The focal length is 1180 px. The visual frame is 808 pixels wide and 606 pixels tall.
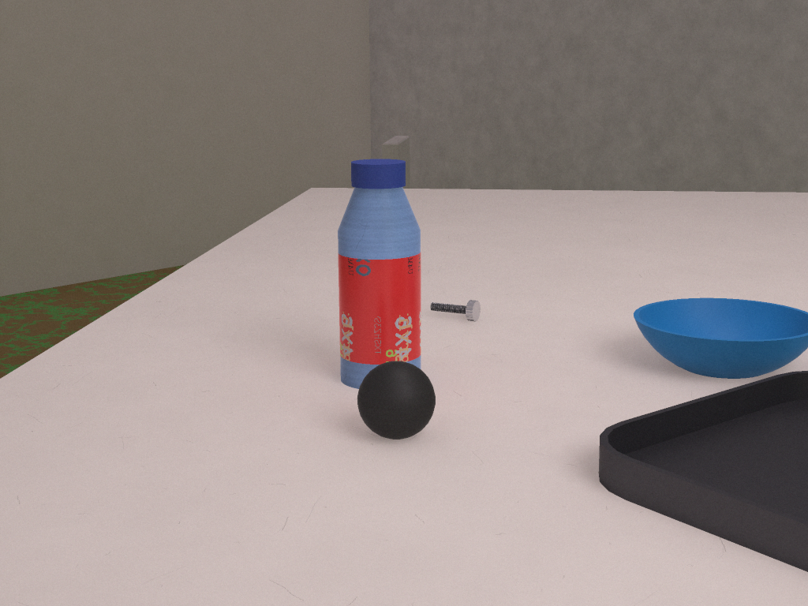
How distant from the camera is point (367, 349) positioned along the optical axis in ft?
2.126

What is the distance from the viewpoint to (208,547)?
0.455 metres

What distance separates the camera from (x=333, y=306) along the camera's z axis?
854mm

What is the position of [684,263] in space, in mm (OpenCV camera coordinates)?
(238, -33, 1001)

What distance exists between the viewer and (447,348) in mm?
739

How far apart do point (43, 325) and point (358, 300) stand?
9.590ft

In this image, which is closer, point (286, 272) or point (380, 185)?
point (380, 185)

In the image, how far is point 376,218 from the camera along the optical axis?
2.082ft

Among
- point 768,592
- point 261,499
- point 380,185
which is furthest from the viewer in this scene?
point 380,185

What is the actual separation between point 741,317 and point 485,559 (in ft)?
1.141

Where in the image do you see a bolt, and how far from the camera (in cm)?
(469, 310), 80.0 cm

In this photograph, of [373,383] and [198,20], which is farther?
[198,20]

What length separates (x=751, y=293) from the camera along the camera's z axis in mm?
887

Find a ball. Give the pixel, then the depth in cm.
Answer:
[396, 400], 55.4 cm

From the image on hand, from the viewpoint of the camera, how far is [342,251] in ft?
2.120

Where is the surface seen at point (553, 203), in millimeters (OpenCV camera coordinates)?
(172, -114, 1355)

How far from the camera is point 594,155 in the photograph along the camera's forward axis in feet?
13.338

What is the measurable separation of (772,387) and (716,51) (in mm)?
3278

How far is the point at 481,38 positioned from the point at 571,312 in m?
3.638
